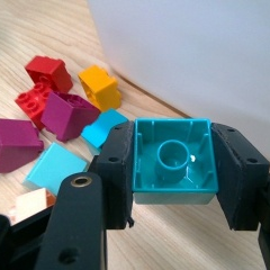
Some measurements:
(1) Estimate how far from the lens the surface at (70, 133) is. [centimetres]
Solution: The depth of the surface at (70, 133) is 20.7 cm.
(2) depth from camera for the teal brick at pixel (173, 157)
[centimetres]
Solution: The z-distance from the camera to the teal brick at pixel (173, 157) is 10.7 cm.
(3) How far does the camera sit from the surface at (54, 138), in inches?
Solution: The z-distance from the camera to the surface at (54, 138) is 8.6 in.
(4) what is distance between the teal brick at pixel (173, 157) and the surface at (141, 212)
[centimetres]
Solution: The actual distance between the teal brick at pixel (173, 157) and the surface at (141, 212) is close to 7.9 cm.
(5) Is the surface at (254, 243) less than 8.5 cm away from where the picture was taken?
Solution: no
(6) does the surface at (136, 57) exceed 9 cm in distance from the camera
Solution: yes
